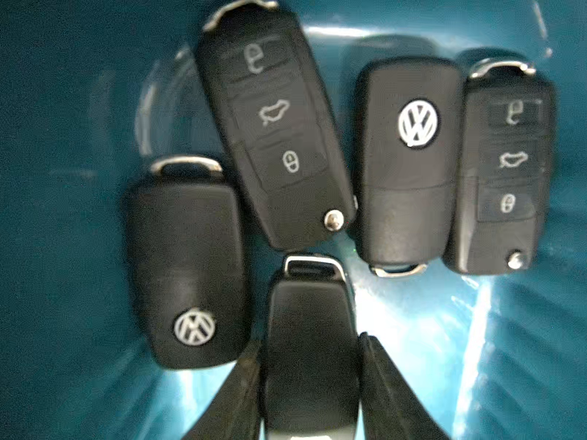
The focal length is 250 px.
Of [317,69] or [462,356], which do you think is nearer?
[317,69]

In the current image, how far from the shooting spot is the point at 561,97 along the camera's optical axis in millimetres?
70

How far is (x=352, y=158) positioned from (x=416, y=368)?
97mm

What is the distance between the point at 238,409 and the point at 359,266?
58 millimetres

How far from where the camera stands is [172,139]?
8.0cm

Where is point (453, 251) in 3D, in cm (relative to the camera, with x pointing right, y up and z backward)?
(5.5, -1.0, -8.2)

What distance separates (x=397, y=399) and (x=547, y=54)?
10.2 centimetres

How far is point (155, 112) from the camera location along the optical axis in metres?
0.075

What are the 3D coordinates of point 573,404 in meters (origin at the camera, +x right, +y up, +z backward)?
(0.095, -0.059, -0.079)

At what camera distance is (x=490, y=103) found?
0.069 m

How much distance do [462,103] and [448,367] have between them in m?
0.109

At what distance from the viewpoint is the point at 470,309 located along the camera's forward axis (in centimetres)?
10.5

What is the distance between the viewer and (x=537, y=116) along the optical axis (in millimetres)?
69

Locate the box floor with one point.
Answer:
(46, 190)

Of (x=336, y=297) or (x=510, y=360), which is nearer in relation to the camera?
(x=336, y=297)

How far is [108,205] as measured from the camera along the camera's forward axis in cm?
6.7

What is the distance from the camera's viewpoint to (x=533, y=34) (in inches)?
2.61

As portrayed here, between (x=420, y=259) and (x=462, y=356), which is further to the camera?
(x=462, y=356)

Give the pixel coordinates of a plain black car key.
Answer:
(307,305)
